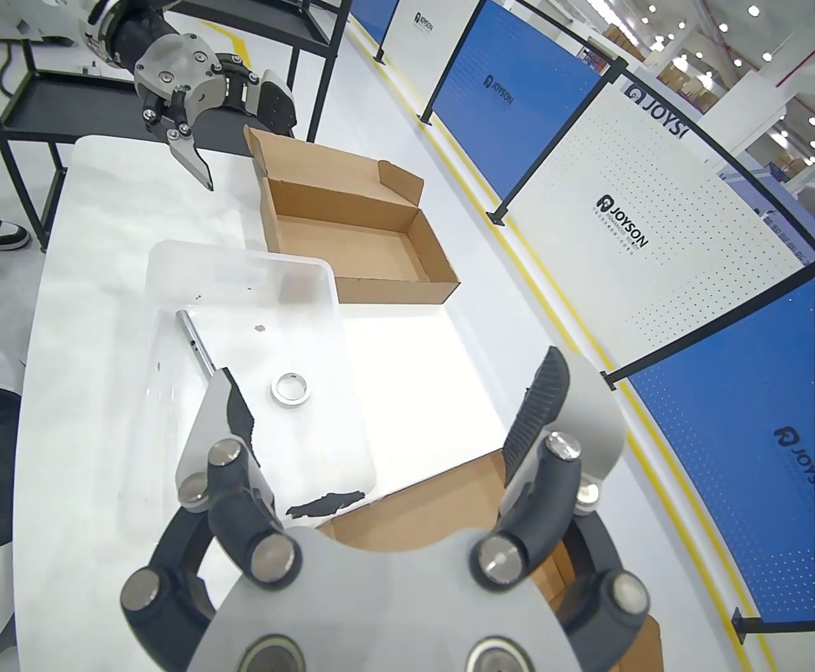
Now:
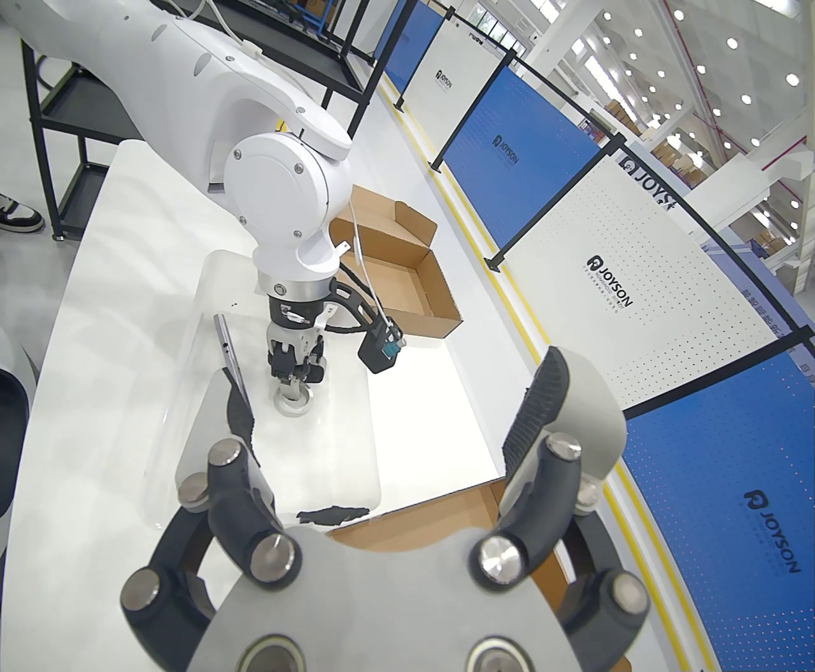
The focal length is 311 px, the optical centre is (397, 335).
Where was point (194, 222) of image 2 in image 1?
[158, 213]
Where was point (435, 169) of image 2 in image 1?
[426, 122]
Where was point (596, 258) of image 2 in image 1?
[606, 198]
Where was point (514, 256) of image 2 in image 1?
[517, 206]
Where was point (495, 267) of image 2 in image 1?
[499, 220]
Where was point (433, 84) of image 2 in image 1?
[413, 29]
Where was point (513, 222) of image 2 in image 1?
[514, 169]
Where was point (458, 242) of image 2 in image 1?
[457, 198]
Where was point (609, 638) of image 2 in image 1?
on the gripper
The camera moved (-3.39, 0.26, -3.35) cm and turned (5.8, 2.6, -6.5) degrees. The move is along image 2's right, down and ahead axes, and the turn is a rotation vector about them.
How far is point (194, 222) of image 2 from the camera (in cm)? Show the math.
Same point in image 1: (158, 213)
Lens distortion: too large to triangulate
Estimated depth ≈ 48.6 cm
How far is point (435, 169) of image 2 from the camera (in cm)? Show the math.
Same point in image 1: (426, 122)
Lens distortion: too large to triangulate
Estimated depth ≈ 293.8 cm
